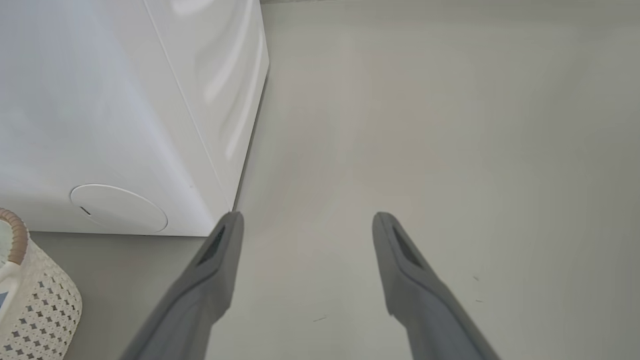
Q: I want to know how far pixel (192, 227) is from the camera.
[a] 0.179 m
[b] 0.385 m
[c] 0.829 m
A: [b]
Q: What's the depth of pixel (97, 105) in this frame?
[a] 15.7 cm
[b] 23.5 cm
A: [b]
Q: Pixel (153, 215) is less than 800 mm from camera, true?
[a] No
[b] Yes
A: [b]
